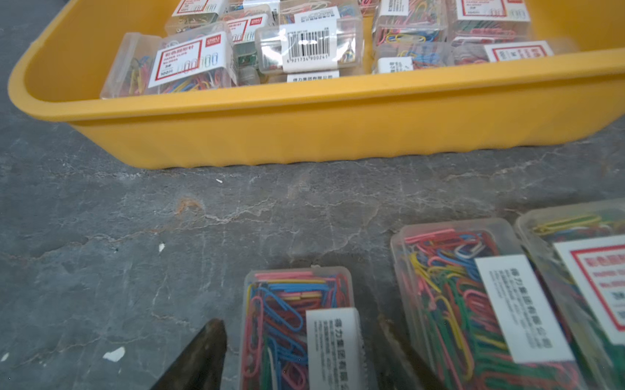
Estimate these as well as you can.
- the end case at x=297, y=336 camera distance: 0.101 metres
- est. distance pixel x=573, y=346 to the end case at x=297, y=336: 0.104 metres
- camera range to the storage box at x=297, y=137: 0.131 metres
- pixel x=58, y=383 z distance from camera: 0.121 metres
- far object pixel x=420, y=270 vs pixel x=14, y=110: Pixel x=14, y=110
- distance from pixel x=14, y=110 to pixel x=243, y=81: 0.248 metres
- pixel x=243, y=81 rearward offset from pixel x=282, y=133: 0.051 metres
